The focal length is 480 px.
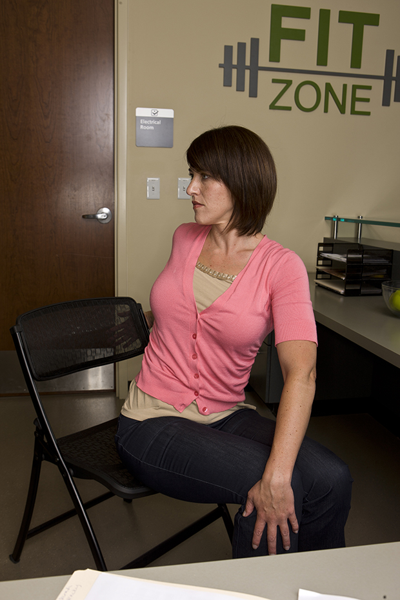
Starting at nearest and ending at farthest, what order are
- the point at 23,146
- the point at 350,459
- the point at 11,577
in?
the point at 11,577
the point at 350,459
the point at 23,146

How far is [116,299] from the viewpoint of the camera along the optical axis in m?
1.67

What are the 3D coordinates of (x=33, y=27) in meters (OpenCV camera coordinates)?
(-0.90, -1.47, 2.60)

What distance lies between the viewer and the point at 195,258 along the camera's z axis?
145cm

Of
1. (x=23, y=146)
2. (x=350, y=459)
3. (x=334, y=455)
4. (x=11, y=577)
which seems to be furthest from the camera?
(x=23, y=146)

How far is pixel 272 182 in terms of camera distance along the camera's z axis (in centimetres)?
140

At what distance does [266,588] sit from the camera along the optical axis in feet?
1.92

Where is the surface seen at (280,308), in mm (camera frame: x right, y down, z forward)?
(208, 22, 1240)

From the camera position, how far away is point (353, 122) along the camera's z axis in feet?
9.48

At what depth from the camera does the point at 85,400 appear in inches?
115

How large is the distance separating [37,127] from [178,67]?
85 cm

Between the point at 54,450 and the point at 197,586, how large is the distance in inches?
32.5

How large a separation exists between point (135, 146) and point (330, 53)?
4.09 ft

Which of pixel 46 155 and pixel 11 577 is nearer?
pixel 11 577

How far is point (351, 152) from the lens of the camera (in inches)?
115

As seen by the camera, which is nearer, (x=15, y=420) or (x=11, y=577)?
(x=11, y=577)

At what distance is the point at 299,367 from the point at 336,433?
1565 mm

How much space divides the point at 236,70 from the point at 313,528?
7.95 ft

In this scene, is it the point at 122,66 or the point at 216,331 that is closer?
the point at 216,331

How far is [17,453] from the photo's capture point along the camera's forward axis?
226cm

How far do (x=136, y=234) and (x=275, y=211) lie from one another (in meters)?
0.86

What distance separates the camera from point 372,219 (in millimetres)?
3020

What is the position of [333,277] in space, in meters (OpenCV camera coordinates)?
(0.71, -0.12, 2.57)
